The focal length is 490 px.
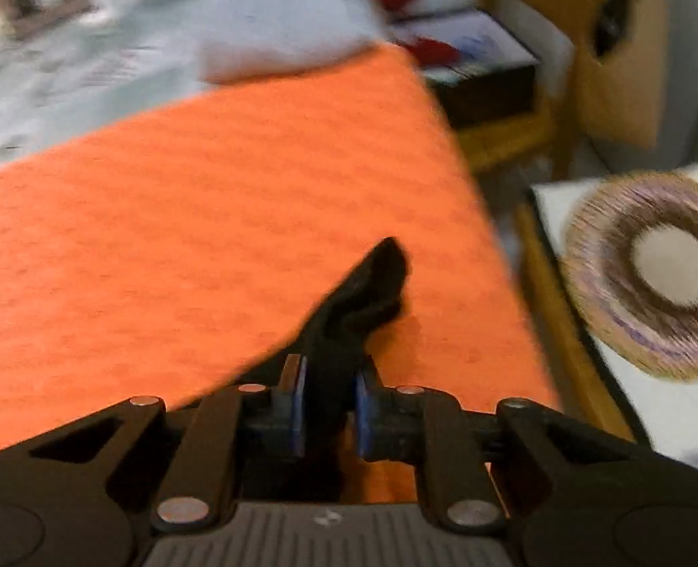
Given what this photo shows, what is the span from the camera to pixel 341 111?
363mm

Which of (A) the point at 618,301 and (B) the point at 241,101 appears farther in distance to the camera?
(A) the point at 618,301

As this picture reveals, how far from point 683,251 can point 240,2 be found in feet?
2.17

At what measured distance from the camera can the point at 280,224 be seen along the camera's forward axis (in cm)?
30.8

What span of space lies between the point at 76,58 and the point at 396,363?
0.65 meters

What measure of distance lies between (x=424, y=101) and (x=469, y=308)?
7.40 inches

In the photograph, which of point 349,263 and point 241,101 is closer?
point 349,263

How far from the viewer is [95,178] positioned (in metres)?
0.38

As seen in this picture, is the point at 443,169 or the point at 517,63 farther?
the point at 517,63

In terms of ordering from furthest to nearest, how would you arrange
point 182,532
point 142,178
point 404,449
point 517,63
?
point 517,63 > point 142,178 > point 404,449 > point 182,532

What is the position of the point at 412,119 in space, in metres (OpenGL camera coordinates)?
(0.047, 0.118, -0.343)

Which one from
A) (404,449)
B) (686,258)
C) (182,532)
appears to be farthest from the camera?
(686,258)

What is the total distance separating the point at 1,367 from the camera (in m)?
0.28

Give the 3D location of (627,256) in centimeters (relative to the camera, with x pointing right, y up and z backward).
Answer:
(39.5, 3.2, -62.1)

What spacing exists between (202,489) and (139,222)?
312 mm

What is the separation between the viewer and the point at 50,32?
2.312ft

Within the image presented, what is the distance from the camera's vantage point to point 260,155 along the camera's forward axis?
0.35 meters

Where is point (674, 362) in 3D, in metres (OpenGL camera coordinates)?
(0.413, -0.107, -0.525)

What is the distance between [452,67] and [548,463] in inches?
33.08

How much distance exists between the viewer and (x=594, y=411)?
53.5 cm

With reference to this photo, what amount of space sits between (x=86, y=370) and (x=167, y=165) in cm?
18.0

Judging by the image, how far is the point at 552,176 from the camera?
36.89 inches

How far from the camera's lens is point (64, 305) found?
0.30 metres
